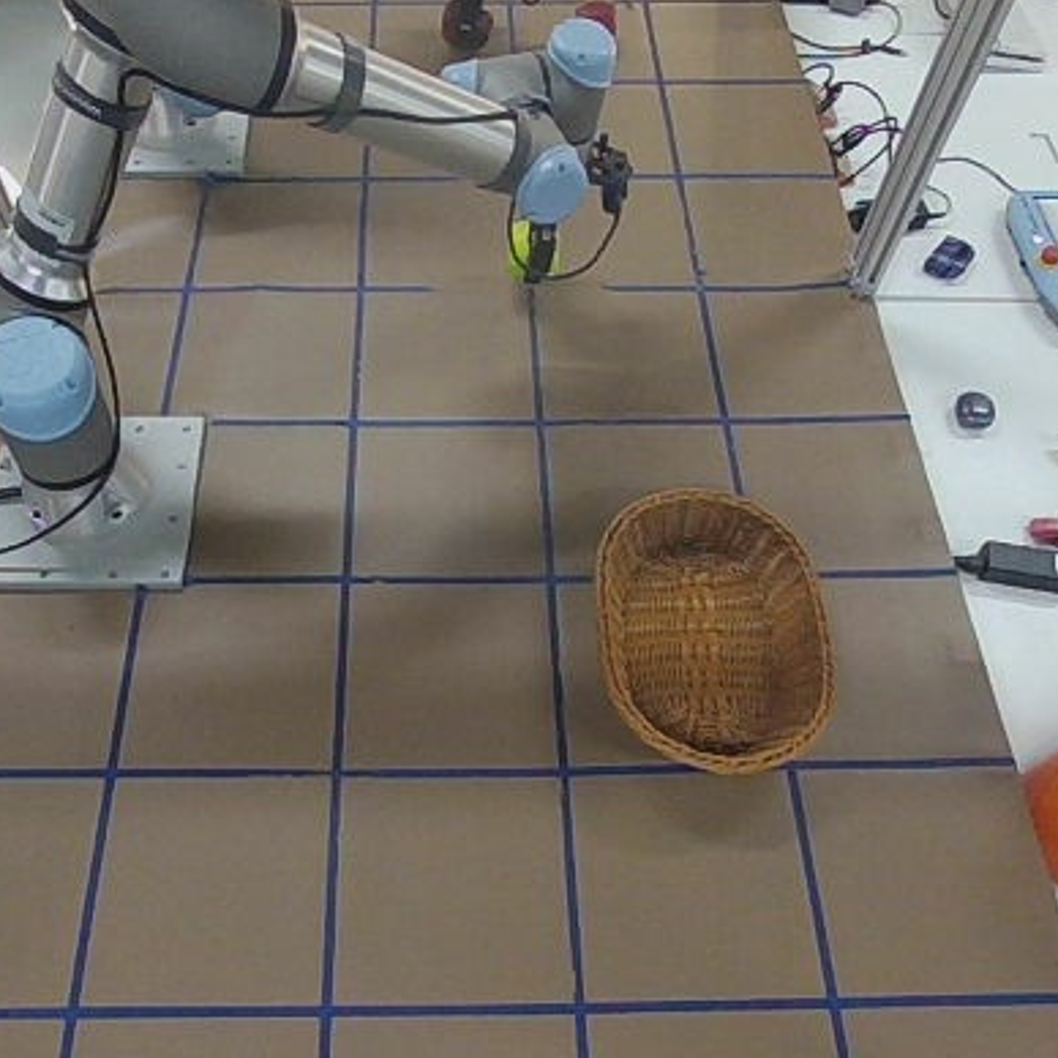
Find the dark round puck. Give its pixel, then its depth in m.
(972, 410), 1.383 m
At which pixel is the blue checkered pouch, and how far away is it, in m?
(950, 257), 1.525 m
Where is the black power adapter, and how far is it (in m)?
(1015, 563), 1.258 m
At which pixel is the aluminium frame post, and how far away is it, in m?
(972, 44), 1.099 m
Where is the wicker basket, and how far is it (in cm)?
(715, 614), 113.3 cm
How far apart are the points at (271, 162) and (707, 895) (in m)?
1.253
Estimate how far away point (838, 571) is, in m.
1.182
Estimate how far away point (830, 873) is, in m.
1.003
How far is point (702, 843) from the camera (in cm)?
102.1
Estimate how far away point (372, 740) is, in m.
1.082
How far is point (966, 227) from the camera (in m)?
1.584
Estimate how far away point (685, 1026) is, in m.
0.934
